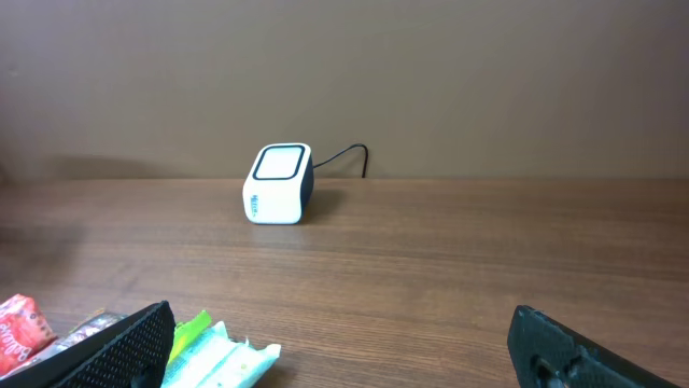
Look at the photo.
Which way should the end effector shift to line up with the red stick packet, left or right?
left
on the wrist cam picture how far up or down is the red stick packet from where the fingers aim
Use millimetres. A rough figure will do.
185 mm down
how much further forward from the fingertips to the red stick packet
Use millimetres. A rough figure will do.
167 mm
